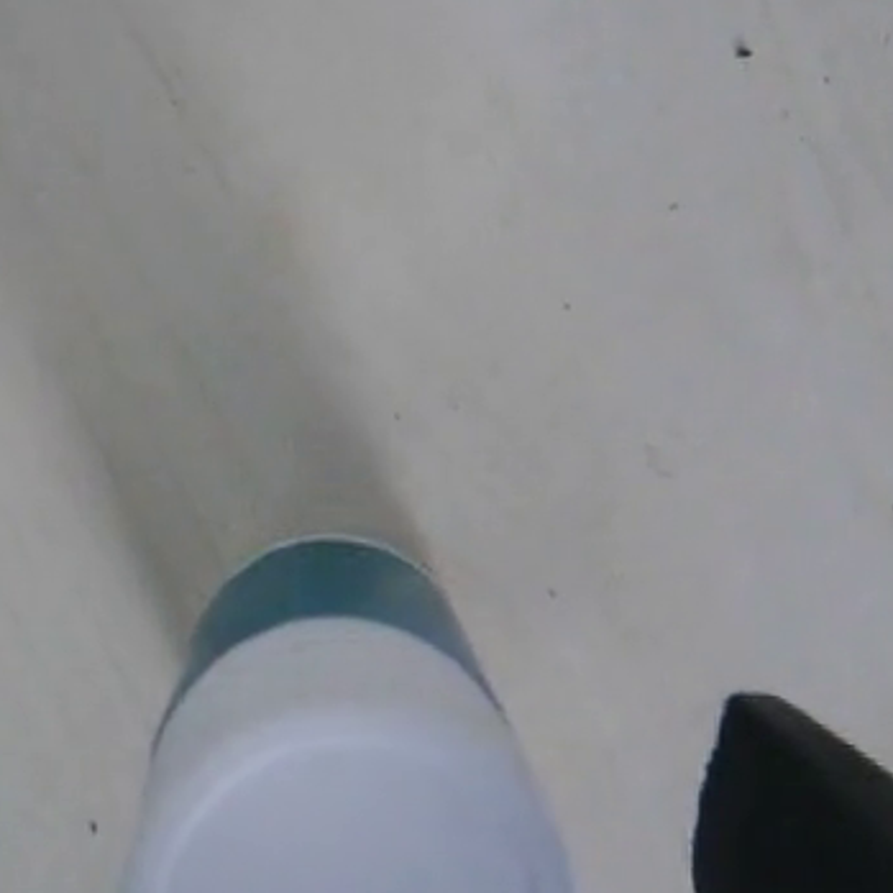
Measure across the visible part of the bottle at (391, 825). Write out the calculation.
Physical size ~ 3.2 cm
Edges: (139, 825), (553, 825)
Size in pixels = 553 - 139 = 414 px
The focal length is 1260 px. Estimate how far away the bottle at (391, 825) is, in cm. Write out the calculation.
Distance from the camera = focal length * physical size / size in pixels = 1260 * 3.2 / 414 = 9.7 cm
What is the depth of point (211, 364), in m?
0.168
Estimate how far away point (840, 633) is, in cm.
17.0
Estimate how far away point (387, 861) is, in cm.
9.7
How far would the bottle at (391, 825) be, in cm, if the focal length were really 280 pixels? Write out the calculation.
Distance from the camera = focal length * physical size / size in pixels = 280 * 3.2 / 414 = 2.2 cm
